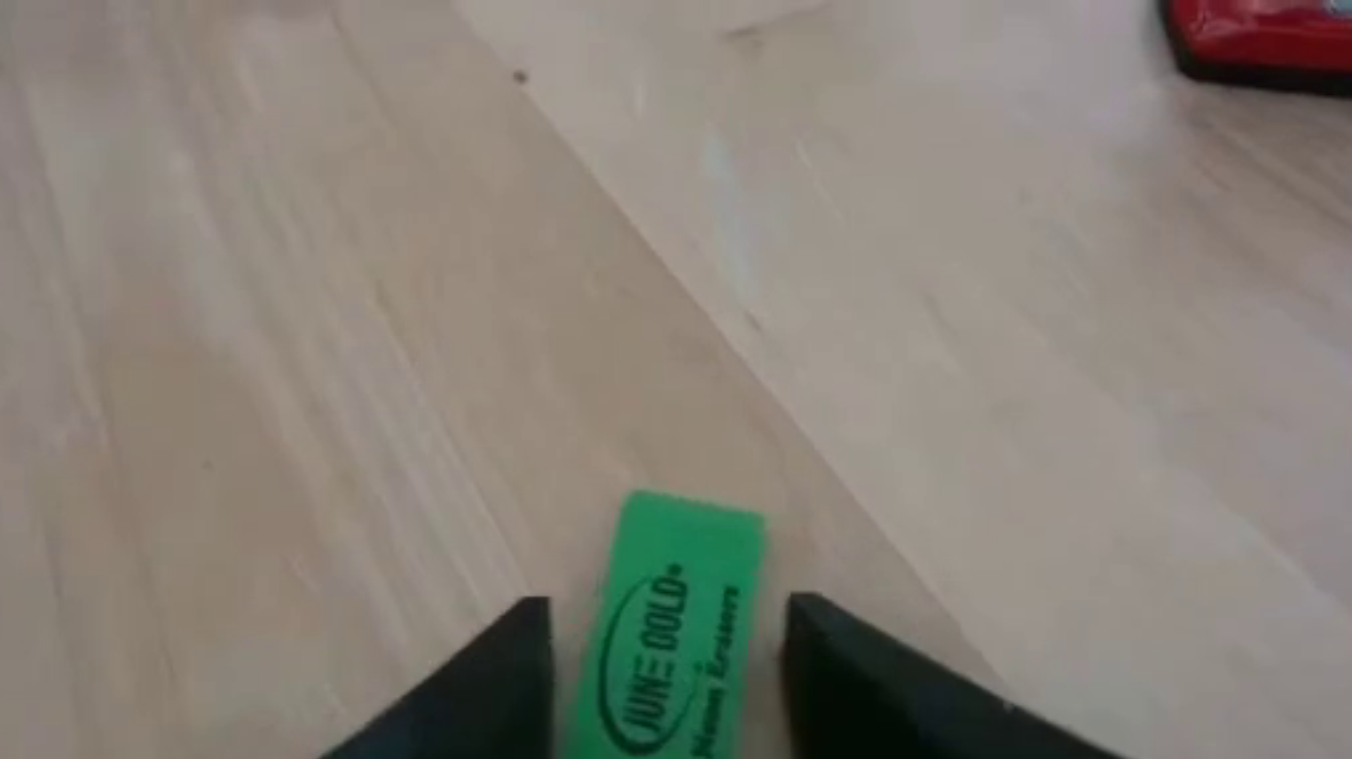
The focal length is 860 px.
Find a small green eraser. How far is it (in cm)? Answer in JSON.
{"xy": [664, 669], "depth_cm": 9.7}
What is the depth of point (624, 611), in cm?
9.9
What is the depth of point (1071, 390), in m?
0.124
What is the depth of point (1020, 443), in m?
0.119
